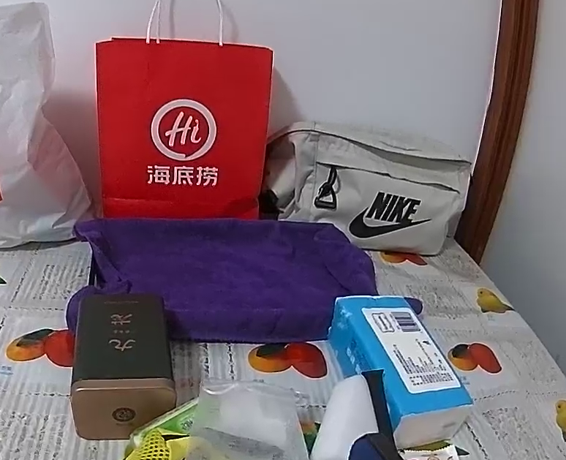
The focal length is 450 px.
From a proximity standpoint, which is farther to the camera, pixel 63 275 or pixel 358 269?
pixel 358 269

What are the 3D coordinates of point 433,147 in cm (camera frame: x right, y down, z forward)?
(25.9, -14.4, 72.8)

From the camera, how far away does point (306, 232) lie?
25.68 inches

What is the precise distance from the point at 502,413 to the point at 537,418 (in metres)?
0.062

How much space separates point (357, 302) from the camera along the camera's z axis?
46.2 centimetres

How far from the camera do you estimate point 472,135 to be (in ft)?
2.808

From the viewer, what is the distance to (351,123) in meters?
0.778

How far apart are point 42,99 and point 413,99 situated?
2.030ft

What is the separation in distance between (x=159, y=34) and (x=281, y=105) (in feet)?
0.741

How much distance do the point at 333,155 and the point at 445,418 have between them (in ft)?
1.332

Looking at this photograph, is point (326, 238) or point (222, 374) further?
point (326, 238)

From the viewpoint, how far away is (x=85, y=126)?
2.129 ft

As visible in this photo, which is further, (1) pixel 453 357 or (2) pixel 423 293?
(2) pixel 423 293

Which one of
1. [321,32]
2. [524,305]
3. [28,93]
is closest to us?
[28,93]

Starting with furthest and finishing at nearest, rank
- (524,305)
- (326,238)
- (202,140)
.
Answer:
(524,305) > (326,238) > (202,140)

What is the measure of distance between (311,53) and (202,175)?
289 millimetres

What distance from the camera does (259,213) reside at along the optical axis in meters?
0.727

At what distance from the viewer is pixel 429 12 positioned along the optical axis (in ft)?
2.376

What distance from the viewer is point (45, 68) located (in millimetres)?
462

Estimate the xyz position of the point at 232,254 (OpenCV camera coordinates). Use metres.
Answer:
(-0.068, 0.033, 0.604)

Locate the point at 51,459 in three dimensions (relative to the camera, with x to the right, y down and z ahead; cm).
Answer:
(-17.4, 17.7, 28.0)

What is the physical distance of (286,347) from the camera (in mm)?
463

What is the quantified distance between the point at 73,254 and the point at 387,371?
0.418 m
